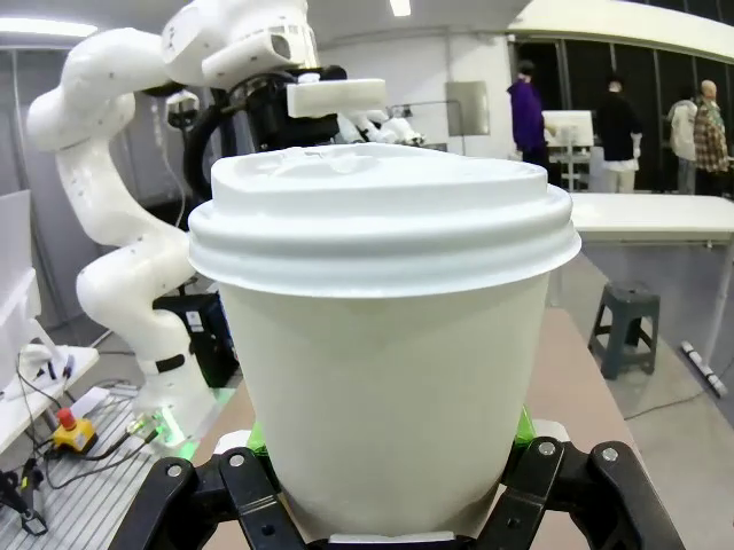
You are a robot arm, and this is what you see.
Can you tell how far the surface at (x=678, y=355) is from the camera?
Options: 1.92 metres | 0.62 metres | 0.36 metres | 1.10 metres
1.92 metres
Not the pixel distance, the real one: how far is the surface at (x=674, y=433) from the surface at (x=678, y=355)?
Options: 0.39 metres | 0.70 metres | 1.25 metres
0.70 metres
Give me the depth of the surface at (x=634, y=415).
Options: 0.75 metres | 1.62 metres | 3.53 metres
1.62 metres
